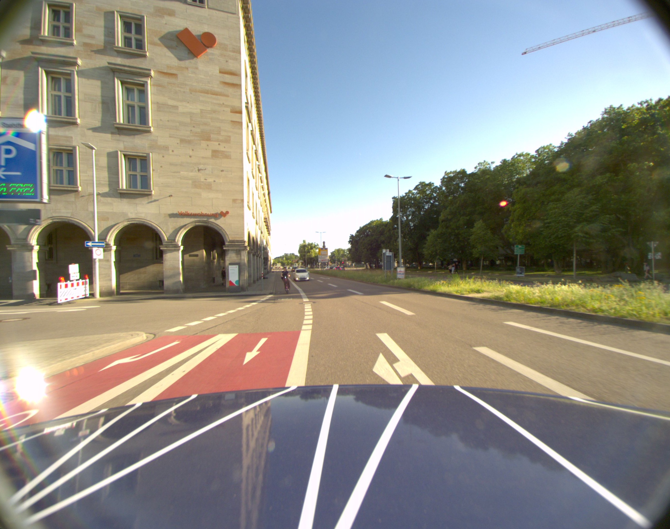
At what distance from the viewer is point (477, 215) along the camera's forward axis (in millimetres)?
39557

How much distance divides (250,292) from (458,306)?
13.0 meters

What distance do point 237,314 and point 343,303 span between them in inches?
181

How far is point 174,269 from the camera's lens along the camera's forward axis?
14.7 metres

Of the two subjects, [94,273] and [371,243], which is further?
[371,243]

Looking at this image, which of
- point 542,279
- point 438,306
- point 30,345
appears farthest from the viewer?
point 542,279

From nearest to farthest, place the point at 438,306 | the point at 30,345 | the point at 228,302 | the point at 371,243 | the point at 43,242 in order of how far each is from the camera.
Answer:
1. the point at 30,345
2. the point at 438,306
3. the point at 228,302
4. the point at 43,242
5. the point at 371,243

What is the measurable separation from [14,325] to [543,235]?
3861cm

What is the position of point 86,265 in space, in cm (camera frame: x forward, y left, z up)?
(1641, 1744, 10)

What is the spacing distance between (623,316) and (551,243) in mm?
25725

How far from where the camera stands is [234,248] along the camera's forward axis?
15.4 meters

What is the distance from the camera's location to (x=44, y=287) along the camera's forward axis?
13587 mm

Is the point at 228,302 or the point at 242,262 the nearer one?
the point at 228,302

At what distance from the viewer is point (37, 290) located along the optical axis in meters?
13.2

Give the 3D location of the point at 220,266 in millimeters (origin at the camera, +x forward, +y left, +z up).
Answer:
(23046, 11390, 30)

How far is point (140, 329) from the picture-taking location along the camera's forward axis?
6912 mm

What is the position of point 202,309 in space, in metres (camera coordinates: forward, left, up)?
(10.34, 5.87, -1.88)

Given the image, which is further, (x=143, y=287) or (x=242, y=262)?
(x=143, y=287)

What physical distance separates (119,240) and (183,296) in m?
5.30

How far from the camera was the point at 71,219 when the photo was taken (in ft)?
44.0

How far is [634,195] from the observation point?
60.7ft

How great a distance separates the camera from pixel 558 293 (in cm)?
841

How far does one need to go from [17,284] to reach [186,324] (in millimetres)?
18337
